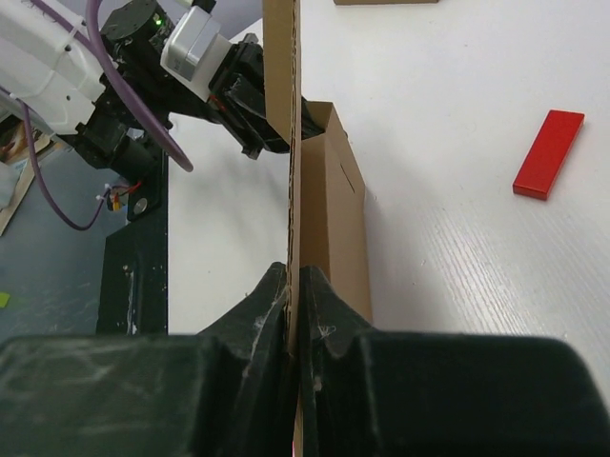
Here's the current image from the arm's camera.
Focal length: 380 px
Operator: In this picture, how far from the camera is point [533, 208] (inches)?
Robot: Close to 13 in.
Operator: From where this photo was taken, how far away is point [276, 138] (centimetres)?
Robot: Its depth is about 38 cm.
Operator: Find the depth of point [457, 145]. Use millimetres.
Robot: 389 mm from the camera.
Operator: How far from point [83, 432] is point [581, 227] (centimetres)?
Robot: Best guess: 37 cm.
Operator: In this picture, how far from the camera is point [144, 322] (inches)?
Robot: Somewhere near 20 in.
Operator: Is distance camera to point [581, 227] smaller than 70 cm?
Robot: yes
